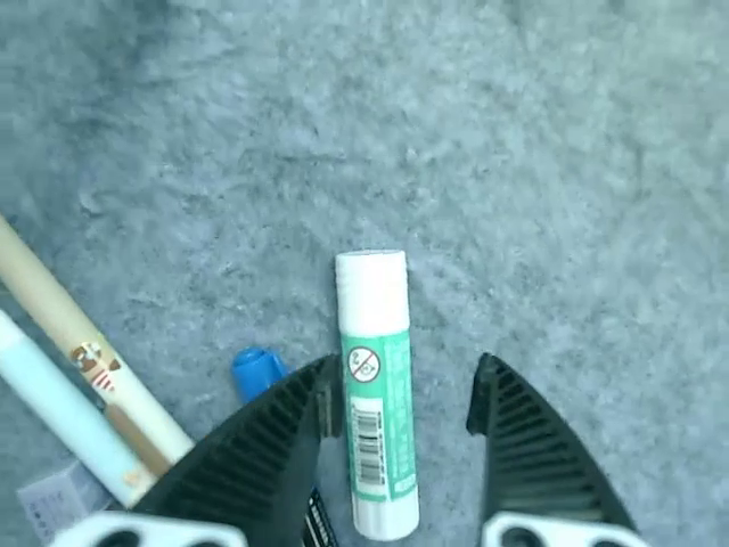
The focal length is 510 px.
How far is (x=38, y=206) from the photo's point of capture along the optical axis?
0.151m

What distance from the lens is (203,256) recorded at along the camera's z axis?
0.153 m

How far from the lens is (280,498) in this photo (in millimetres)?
88

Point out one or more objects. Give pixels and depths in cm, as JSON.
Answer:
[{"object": "glue stick", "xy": [375, 389], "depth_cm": 13.9}]

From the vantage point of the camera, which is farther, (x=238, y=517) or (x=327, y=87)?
(x=327, y=87)

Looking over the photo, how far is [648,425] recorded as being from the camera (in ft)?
0.529

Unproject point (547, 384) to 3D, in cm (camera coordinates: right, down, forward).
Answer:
(5.3, 3.4, 15.9)

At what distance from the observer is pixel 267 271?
0.154 m

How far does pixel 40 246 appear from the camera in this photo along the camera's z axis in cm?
15.2

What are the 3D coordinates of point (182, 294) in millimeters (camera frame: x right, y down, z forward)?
(-58, 6, 154)

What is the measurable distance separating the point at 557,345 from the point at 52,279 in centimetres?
15.1

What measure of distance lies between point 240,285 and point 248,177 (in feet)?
0.106

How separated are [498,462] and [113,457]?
0.385ft

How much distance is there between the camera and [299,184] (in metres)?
0.151

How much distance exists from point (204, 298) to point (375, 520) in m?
0.081

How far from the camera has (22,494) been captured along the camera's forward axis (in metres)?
0.150
